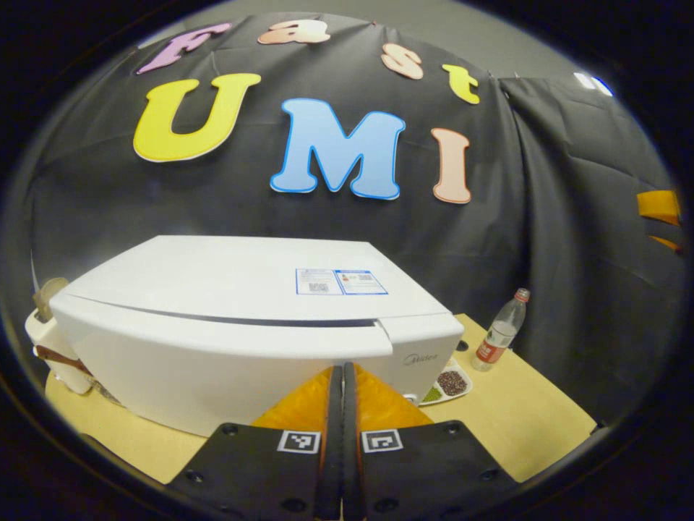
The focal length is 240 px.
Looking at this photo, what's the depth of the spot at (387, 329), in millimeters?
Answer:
The depth is 170 millimeters.
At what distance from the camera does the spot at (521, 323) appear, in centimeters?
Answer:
That's 36.9 centimeters.
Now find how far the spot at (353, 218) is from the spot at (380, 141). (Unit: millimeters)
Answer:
About 280 millimeters apart.
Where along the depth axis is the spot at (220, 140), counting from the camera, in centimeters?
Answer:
Somewhere near 44.4 centimeters.
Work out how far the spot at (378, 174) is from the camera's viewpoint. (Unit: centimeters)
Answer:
61.9 centimeters or so.
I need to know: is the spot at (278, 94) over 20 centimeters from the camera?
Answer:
Yes.
